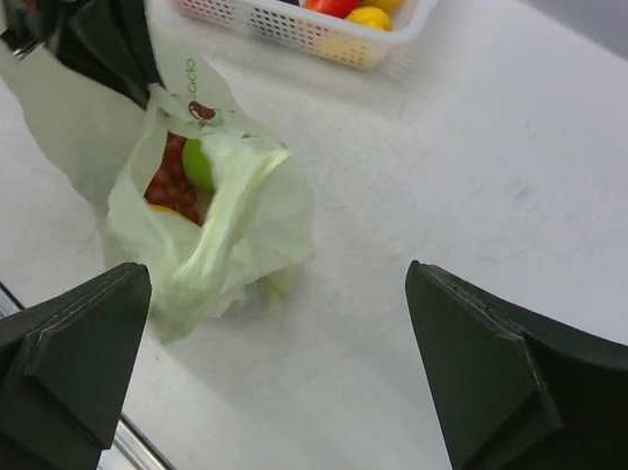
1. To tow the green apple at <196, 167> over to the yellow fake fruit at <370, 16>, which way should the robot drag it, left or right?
right
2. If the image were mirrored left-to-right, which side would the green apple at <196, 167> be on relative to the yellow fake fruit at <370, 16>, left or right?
right
